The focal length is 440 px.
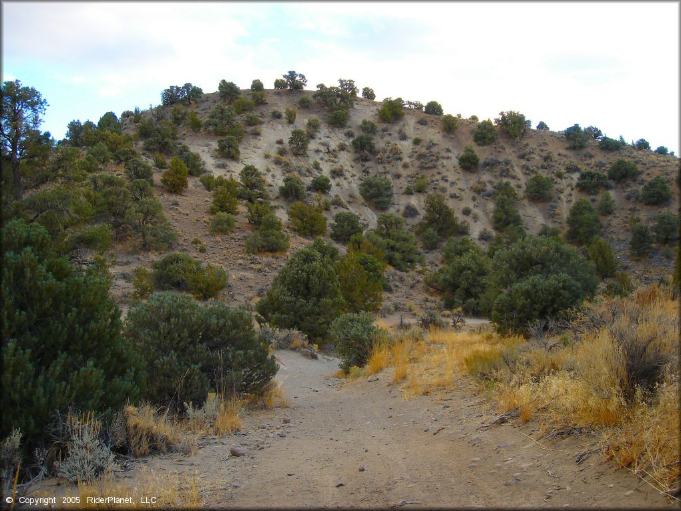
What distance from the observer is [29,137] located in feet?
46.4

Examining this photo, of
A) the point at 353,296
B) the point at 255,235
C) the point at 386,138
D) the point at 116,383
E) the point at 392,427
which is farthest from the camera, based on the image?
the point at 386,138

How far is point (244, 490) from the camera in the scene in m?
4.20

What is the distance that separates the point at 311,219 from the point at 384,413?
3281 cm

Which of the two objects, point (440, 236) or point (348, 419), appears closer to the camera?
point (348, 419)

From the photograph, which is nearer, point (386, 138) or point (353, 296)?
point (353, 296)

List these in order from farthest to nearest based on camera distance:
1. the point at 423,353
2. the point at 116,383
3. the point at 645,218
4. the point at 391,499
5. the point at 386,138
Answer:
the point at 386,138 → the point at 645,218 → the point at 423,353 → the point at 116,383 → the point at 391,499

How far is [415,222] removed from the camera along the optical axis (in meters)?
50.2

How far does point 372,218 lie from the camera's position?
48.7 meters

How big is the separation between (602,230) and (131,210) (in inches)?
1783

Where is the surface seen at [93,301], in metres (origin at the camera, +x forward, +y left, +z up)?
(5.17, 2.92, -0.55)

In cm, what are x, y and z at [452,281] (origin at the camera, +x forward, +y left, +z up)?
(3281, -846, -196)

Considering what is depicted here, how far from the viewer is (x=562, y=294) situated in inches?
473

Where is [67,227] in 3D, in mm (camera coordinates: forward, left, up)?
(15415, 9656, 992)

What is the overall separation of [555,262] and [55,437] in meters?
13.8

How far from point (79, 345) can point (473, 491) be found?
439cm

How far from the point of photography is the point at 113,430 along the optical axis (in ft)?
16.0

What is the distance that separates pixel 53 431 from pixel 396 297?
29.5 metres

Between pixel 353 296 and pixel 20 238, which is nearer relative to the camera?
pixel 20 238

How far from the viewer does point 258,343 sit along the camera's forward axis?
872 centimetres

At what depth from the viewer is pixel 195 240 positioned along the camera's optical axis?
31.5 metres

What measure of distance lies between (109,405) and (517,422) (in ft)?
15.7

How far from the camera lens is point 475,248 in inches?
1620
